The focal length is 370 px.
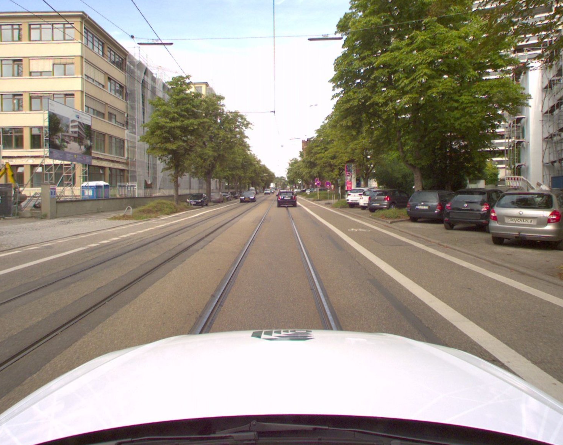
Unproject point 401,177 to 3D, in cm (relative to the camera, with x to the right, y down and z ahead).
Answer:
(1222, -460, 3759)

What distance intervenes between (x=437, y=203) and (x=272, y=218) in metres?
8.12

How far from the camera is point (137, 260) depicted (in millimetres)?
8197

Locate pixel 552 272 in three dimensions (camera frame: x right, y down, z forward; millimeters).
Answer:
(4804, 844, 6702)

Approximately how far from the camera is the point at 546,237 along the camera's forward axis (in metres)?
8.89

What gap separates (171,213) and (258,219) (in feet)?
35.9

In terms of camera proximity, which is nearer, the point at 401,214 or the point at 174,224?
the point at 174,224

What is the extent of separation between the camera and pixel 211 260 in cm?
808

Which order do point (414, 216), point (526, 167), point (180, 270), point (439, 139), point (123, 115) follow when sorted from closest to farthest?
point (180, 270) < point (414, 216) < point (439, 139) < point (526, 167) < point (123, 115)

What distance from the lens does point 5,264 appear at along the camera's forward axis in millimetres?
8221

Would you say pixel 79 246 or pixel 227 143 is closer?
pixel 79 246

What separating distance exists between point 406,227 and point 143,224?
12.3 meters

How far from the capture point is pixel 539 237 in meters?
8.96

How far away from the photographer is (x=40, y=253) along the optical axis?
9.67 meters

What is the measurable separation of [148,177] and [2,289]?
2114 inches

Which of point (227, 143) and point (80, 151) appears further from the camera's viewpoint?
point (227, 143)

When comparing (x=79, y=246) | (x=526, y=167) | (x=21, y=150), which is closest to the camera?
(x=79, y=246)

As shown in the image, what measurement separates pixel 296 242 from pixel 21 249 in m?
7.96

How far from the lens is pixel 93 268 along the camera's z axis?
7.49 meters

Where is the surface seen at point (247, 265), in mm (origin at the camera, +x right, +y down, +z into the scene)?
(-684, 826, 7479)

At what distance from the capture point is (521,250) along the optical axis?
30.0 feet

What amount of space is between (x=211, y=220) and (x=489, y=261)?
1391 centimetres

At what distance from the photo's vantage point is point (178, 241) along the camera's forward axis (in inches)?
442
